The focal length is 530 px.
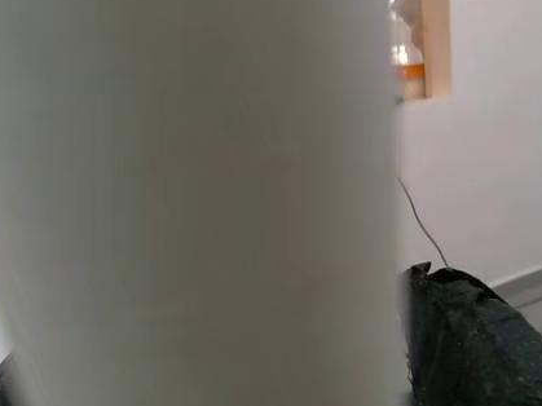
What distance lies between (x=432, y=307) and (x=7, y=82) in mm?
68

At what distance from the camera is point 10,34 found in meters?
0.06

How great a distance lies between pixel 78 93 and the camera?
60 mm

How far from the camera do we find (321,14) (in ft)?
0.22

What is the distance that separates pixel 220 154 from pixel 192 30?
1.4cm

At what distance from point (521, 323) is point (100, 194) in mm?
63

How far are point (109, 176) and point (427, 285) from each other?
2.11 inches

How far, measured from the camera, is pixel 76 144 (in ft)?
0.20

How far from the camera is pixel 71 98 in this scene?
6.0 cm

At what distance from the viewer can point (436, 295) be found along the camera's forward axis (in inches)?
3.34

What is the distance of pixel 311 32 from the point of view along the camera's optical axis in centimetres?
6.7

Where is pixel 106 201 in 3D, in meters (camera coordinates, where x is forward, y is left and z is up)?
(0.063, 0.020, 0.000)

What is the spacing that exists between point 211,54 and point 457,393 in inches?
2.22

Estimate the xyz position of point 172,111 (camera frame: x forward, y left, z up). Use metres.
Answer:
(0.061, 0.012, 0.011)

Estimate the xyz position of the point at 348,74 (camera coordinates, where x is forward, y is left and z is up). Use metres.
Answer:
(0.072, -0.010, 0.017)

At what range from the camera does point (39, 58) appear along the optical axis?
2.36 inches

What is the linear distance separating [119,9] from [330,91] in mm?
28

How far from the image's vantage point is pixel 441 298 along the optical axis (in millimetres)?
84
